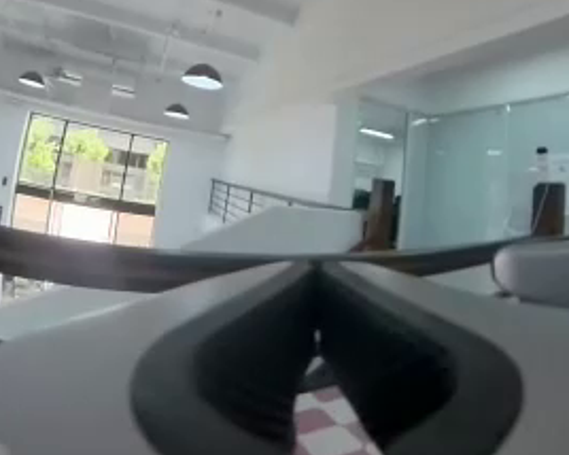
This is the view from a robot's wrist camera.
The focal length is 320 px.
Input: Can you tell me whether pixel [440, 213] or pixel [134, 222] is closer to the camera?
(A) pixel [440, 213] (B) pixel [134, 222]
Output: (A) pixel [440, 213]
Input: For this image, determine the depth of pixel [109, 181].
(A) 2.79 m (B) 1.27 m (C) 13.46 m (D) 6.13 m
Output: (D) 6.13 m
Input: need distance pixel [215, 132] to pixel [109, 181]
(A) 3.78 m (B) 2.38 m (C) 6.00 m (D) 9.51 m
Output: (B) 2.38 m
